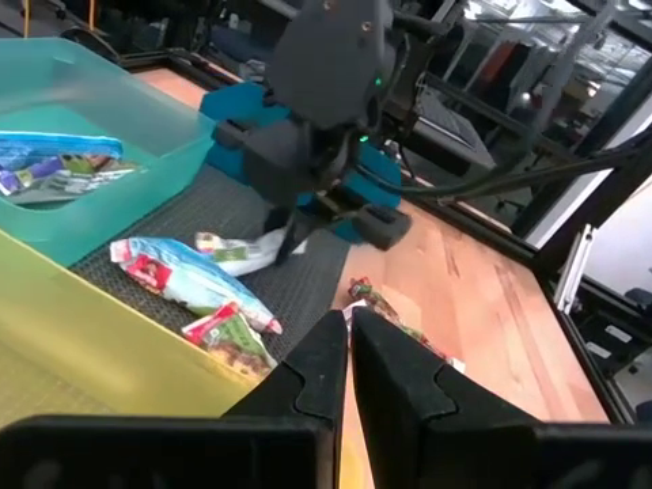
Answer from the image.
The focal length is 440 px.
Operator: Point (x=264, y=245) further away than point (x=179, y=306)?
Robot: yes
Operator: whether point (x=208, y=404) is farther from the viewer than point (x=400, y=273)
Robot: no
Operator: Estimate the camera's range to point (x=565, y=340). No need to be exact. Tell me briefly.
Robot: Approximately 633 mm.
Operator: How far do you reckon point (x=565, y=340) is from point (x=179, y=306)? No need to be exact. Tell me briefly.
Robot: Estimated: 551 mm.
